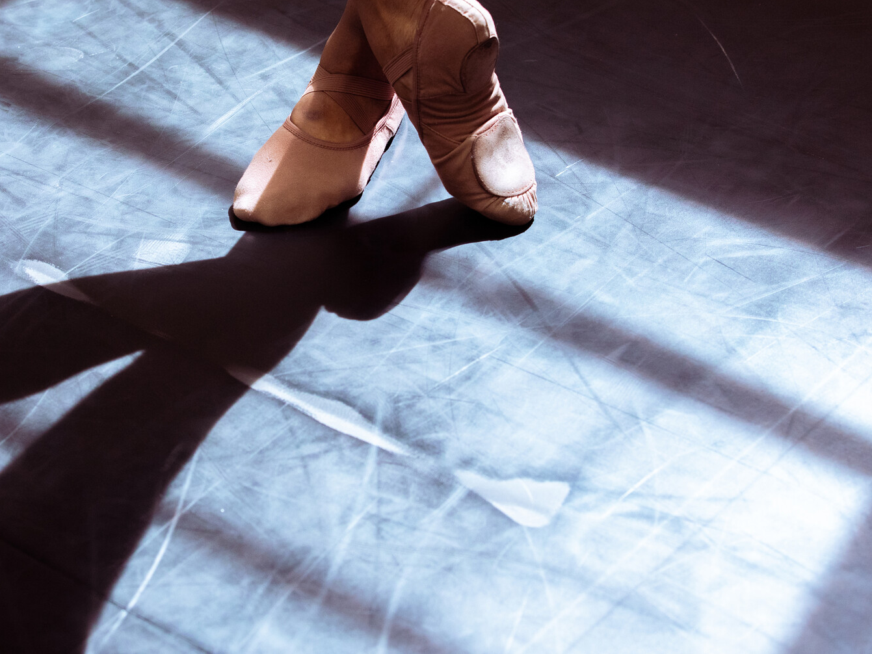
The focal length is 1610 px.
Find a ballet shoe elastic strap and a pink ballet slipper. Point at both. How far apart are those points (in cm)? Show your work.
Ballet shoe elastic strap: at (351, 96), depth ≈ 140.7 cm
Pink ballet slipper: at (464, 109), depth ≈ 133.4 cm
Offset across the image ≈ 9.4 cm
Depth offset = 140.7 - 133.4 = 7.3 cm
Total distance = sqrt(offset across the image^2 + depth offset^2) = sqrt(9.4^2 + 7.3^2) = 11.9 cm
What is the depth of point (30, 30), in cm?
158.2
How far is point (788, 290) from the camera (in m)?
1.327
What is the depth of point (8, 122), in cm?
146.7
